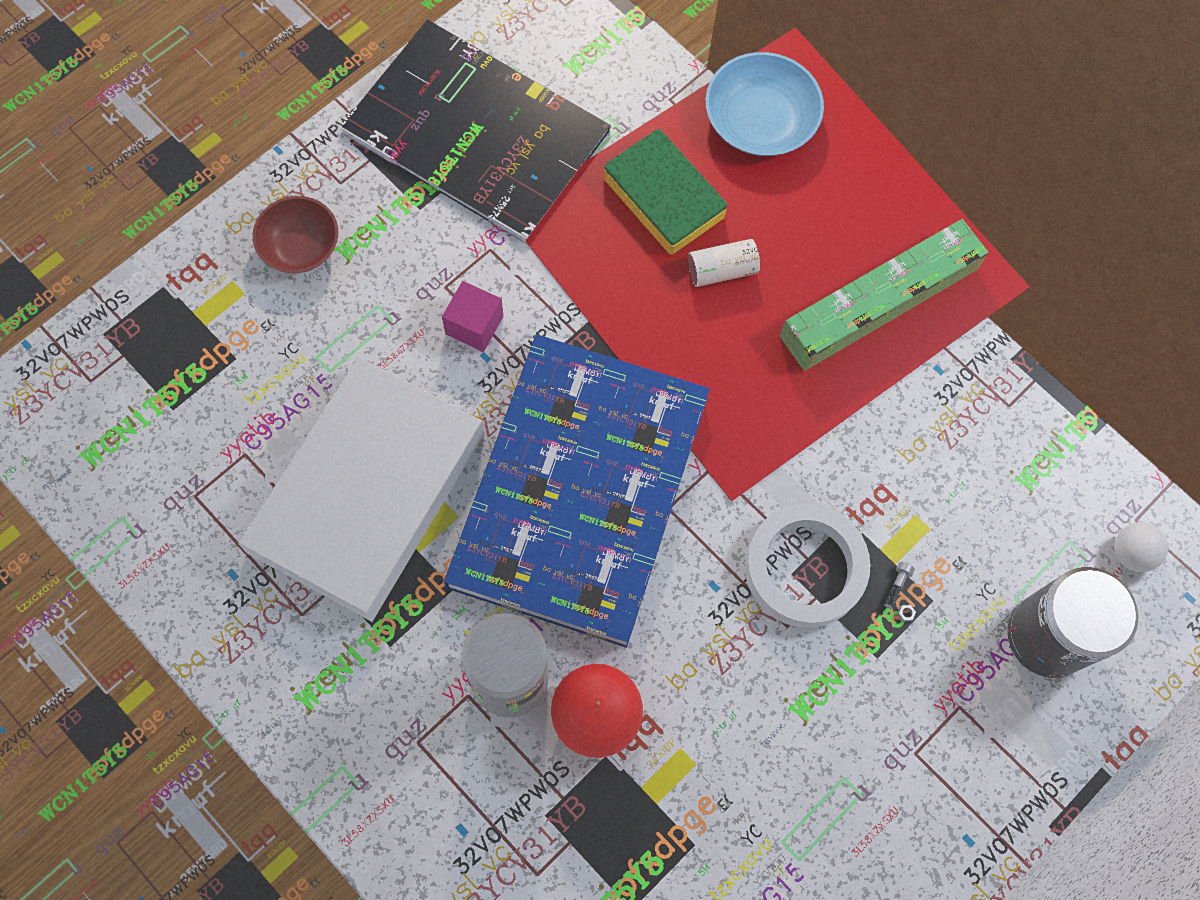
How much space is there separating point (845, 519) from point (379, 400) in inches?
16.70

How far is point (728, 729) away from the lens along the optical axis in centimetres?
115.9

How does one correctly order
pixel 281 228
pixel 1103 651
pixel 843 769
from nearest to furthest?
1. pixel 1103 651
2. pixel 843 769
3. pixel 281 228

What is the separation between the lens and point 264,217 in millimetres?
1274

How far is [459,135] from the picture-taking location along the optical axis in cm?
132.2

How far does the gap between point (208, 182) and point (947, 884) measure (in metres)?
1.458

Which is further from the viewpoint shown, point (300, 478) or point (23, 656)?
point (23, 656)

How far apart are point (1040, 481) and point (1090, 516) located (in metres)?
0.053

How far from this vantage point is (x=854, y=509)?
4.014 ft

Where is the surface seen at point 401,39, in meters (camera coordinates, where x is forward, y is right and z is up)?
(2.105, -0.307, 0.635)

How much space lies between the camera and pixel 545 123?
132.8cm

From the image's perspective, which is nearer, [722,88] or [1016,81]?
[722,88]

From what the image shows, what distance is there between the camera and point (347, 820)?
3.699 ft

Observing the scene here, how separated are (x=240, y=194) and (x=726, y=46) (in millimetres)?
901

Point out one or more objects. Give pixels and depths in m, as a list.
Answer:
- battery [724, 262]: 1.260 m
- bolt [899, 582]: 1.192 m

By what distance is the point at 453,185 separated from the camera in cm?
130.4

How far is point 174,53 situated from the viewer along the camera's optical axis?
6.848 feet

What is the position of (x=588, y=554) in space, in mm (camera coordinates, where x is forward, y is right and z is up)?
(1175, -10, -90)
